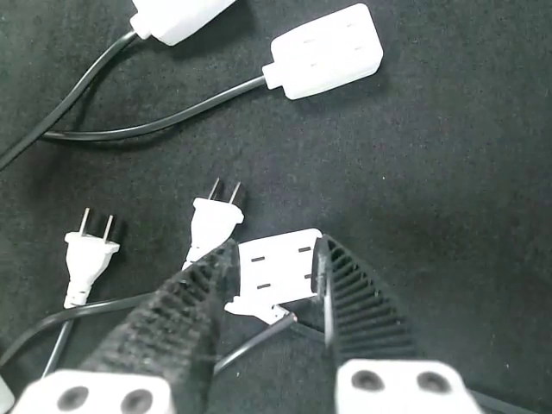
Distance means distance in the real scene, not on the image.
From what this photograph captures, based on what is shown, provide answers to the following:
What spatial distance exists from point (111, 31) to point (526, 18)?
21.5 cm

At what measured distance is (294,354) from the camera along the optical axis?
194 mm

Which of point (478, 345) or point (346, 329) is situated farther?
point (478, 345)

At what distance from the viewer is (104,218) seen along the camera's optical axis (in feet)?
0.668

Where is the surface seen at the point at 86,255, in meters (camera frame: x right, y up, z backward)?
(-0.090, -0.027, -0.192)

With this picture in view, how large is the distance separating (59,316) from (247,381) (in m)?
0.101

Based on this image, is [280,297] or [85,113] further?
[85,113]

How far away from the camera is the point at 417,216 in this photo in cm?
19.4

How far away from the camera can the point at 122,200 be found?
20.4 cm

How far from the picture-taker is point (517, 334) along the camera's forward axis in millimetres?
188

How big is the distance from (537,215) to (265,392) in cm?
15.9

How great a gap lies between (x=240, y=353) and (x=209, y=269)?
0.317 feet

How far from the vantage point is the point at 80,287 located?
7.69 inches

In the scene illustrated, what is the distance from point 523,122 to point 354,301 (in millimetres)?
153

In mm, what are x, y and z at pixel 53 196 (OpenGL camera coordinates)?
(-113, 3, -206)

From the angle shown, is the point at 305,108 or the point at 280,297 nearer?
the point at 280,297

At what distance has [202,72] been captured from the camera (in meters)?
0.205

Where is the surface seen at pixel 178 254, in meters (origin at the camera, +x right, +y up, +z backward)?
(-0.047, -0.027, -0.200)

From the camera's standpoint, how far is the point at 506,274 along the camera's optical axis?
0.624 ft

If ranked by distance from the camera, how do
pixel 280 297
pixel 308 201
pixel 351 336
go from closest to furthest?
pixel 351 336 → pixel 280 297 → pixel 308 201

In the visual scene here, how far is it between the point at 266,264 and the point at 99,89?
0.422ft

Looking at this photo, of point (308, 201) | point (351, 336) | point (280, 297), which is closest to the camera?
point (351, 336)

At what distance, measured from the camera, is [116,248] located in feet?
0.651
